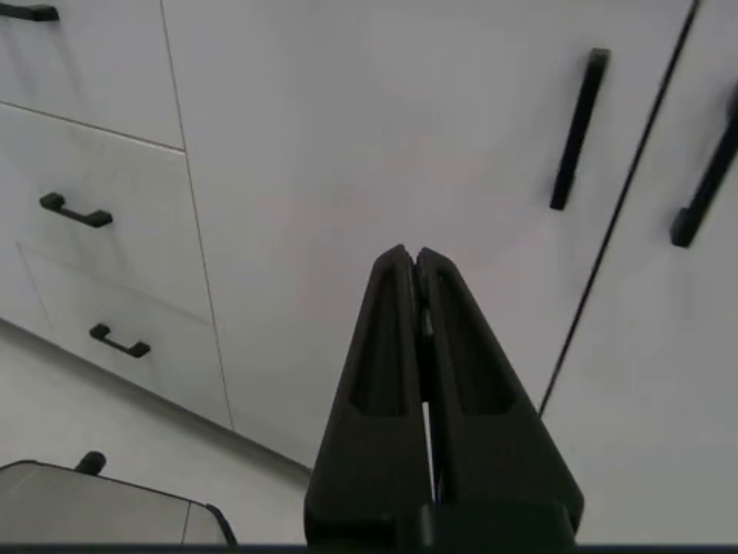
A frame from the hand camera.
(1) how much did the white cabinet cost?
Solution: i can't tell its price from the photo.
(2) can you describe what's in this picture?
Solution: a dark two-fingered gripper points toward white cabinets with black handles, with a pale floor and part of a light object with dark edges at the lower left.
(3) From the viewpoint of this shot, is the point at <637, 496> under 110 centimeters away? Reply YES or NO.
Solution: YES
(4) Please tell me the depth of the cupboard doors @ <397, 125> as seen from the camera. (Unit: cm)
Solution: 37.9 centimeters or so.
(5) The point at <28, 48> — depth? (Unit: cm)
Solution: The camera is 51.8 centimeters from the point at <28, 48>.
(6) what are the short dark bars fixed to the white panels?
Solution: they're black handles for the drawers and doors.
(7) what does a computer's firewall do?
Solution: filters network traffic
